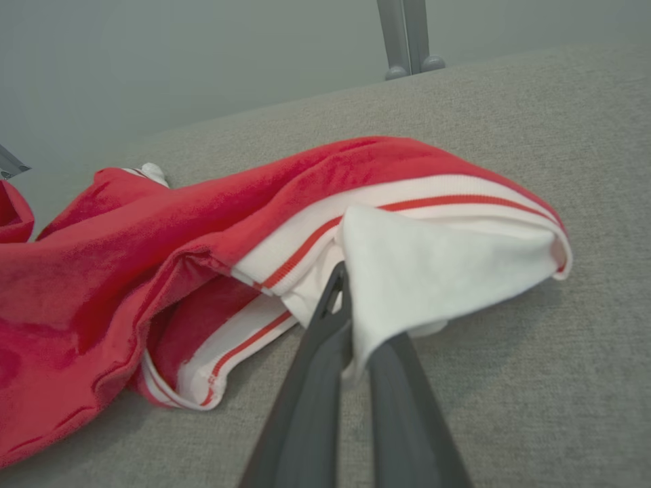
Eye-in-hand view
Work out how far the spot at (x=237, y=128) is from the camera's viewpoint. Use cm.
31.2 centimeters
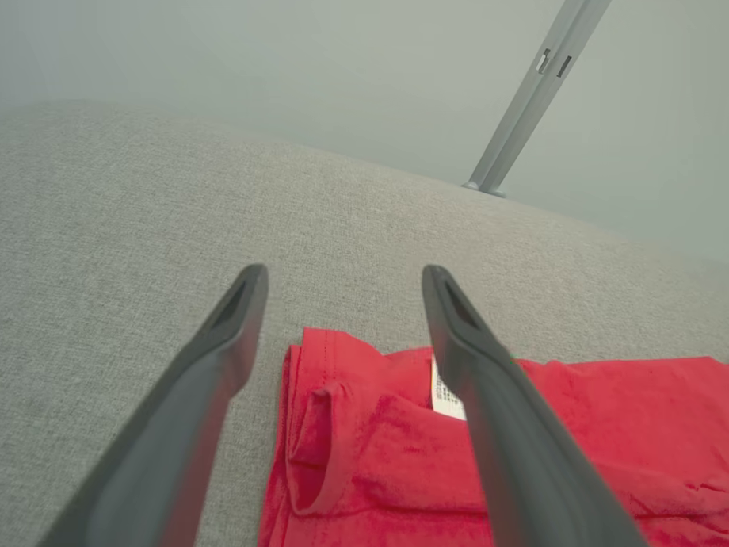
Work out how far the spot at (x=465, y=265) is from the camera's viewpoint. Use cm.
31.9 centimeters
